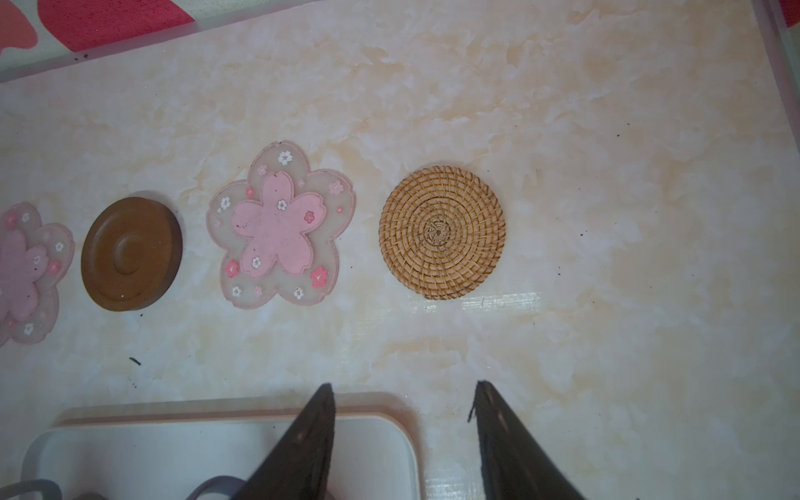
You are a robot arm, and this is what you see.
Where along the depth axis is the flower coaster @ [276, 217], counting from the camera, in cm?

roughly 27.4 cm

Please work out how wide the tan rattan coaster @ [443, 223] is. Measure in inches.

roughly 4.2 in

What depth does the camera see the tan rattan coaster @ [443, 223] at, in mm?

roughly 244 mm

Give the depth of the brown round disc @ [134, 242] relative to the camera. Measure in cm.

roughly 28.7 cm

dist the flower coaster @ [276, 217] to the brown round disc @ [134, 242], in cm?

roughly 15.5 cm

